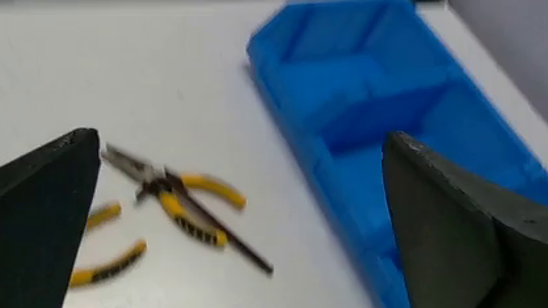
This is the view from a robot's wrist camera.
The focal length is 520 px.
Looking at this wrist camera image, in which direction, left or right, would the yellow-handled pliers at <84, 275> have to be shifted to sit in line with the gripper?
right
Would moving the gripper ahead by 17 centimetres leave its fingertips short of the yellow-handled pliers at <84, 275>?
no
